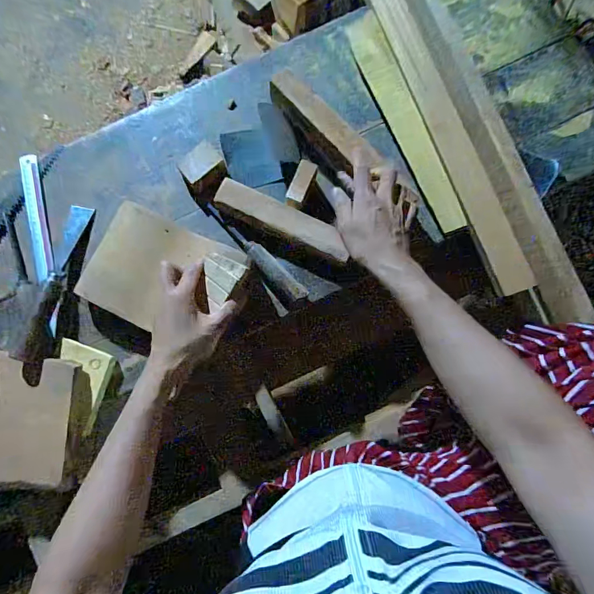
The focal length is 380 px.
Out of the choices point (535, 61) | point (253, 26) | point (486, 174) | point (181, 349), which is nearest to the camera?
point (181, 349)

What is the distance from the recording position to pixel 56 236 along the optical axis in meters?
0.597

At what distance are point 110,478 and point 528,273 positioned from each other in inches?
23.23

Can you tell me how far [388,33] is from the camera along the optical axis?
636 millimetres

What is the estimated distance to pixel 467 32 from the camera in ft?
2.186

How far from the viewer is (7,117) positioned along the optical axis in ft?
4.768

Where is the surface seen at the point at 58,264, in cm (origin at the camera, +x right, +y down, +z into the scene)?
(-37.0, -4.8, 57.1)

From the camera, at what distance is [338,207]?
47.0 cm

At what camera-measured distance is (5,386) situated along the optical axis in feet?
1.741

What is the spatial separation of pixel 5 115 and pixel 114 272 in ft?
4.586

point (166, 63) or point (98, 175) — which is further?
point (166, 63)

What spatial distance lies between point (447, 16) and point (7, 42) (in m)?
1.623

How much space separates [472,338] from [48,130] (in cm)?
172.8

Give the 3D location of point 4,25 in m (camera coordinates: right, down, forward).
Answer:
(-1.111, -1.017, 1.464)

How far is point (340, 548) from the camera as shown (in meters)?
0.227

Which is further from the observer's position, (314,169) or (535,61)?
(535,61)

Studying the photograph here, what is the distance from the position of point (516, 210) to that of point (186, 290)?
1.548 ft

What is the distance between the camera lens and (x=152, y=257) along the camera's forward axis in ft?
1.847

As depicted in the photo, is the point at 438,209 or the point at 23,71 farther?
the point at 23,71

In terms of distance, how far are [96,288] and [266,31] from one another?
4.102ft

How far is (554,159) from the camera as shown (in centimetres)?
61.3

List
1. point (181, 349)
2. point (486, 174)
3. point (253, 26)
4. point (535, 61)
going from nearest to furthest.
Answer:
point (181, 349), point (486, 174), point (535, 61), point (253, 26)

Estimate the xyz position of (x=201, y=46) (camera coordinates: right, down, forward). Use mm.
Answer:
(-364, -929, 1489)
